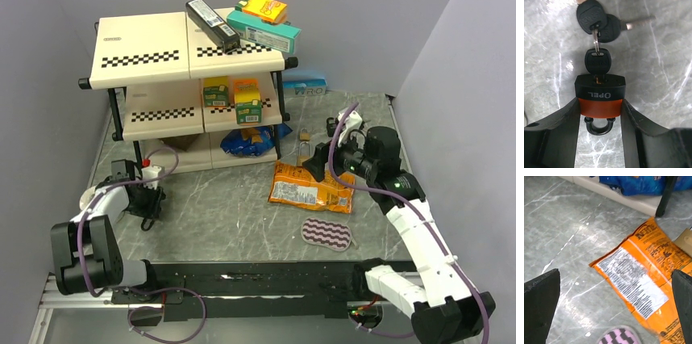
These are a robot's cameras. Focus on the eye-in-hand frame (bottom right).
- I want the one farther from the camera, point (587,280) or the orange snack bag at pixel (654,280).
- point (587,280)
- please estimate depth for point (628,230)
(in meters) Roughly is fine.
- 0.44 meters
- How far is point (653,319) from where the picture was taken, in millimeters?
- 340 millimeters
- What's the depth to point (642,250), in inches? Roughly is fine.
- 15 inches
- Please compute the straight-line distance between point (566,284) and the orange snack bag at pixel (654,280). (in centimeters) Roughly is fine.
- 19 centimeters
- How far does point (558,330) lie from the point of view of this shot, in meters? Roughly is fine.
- 0.42 meters
